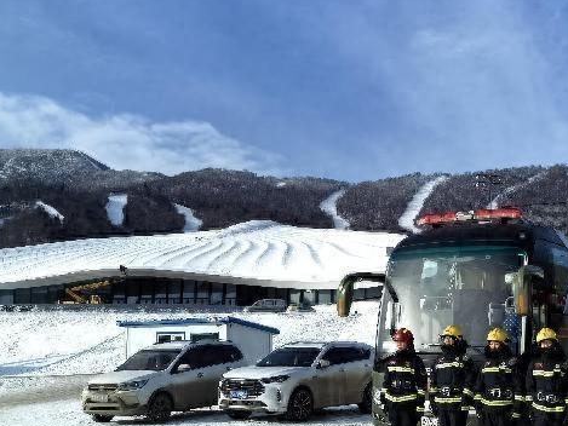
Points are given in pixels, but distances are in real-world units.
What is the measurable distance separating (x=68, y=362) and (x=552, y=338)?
114 ft

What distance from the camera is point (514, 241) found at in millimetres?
11639

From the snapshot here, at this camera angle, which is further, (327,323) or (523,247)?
(327,323)

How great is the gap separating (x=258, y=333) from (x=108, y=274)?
5028 cm

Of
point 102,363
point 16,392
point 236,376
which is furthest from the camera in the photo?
point 102,363

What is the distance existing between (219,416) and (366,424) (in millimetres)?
3575

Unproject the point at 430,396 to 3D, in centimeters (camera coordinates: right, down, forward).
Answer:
(210, 264, 1080)

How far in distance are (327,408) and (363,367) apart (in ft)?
5.14

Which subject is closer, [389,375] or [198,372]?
[389,375]

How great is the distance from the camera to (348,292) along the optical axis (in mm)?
12756

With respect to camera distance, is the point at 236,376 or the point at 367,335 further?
the point at 367,335

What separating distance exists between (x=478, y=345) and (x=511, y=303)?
81 cm

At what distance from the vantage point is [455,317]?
11598 millimetres

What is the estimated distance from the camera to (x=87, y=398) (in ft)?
54.9

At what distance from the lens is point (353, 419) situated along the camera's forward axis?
16675mm

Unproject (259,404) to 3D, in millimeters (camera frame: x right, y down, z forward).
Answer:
(-494, 3987, 15894)

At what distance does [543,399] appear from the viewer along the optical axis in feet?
29.9

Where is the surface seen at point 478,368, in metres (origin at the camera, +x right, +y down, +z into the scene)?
(2.83, 2.27, 10.89)

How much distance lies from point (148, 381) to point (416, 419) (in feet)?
26.0

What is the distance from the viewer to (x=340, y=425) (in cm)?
1559

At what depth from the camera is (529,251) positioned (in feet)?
37.9

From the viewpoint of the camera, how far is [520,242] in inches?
457

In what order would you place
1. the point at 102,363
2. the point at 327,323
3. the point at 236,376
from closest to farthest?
the point at 236,376, the point at 102,363, the point at 327,323
